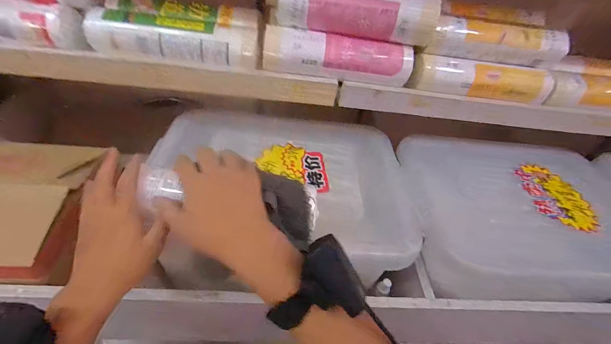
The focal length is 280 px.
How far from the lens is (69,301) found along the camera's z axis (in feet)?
0.90

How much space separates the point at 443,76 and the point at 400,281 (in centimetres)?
34.3

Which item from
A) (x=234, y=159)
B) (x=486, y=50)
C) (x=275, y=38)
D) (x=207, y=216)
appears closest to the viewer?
(x=207, y=216)

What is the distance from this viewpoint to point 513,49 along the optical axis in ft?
1.51

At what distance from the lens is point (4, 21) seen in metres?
0.39

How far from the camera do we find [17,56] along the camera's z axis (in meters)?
0.56

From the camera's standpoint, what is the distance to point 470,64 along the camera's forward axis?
18.17 inches

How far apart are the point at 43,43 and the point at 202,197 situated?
37.2 centimetres

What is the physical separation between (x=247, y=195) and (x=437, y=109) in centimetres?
36.2

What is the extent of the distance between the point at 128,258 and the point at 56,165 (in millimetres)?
279

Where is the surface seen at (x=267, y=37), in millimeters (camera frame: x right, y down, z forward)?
(-57, -200, 418)

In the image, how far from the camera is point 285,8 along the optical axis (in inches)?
16.13

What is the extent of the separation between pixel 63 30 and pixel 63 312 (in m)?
0.39

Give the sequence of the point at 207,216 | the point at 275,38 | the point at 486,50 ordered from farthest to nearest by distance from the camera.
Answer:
the point at 486,50 > the point at 275,38 > the point at 207,216

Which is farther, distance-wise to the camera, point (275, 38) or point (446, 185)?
point (446, 185)

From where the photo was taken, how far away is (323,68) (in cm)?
43.9

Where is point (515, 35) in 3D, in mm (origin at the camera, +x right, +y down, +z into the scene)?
(333, -216, 446)

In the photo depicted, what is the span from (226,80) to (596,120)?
669 mm

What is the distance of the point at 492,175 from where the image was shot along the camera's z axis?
1.659ft

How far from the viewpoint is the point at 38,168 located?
0.44 meters

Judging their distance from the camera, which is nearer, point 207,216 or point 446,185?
point 207,216

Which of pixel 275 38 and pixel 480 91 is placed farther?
pixel 480 91

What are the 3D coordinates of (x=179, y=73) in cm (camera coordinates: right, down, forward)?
(-19.8, -15.6, 44.3)
